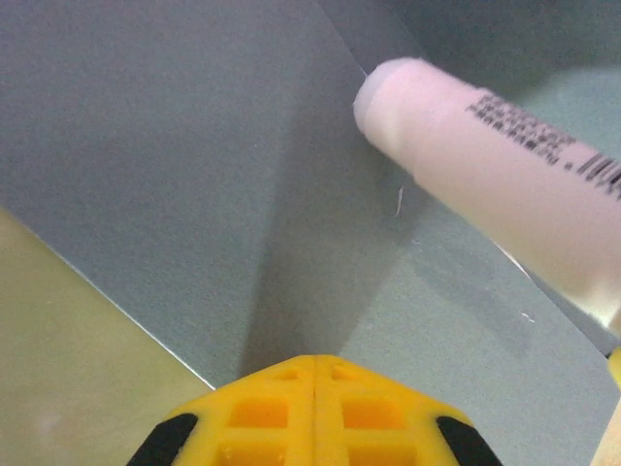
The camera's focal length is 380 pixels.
Input: Judging by depth only, is point (293, 35) nearer to the viewer than point (24, 415)?
Output: no
Input: I want to know how far point (568, 353) is from the camera. No need to be exact. Spell it out.
Output: thirteen centimetres
Input: Determine whether point (19, 129) is located at a distance greater than 5 centimetres from the camera.
Output: yes
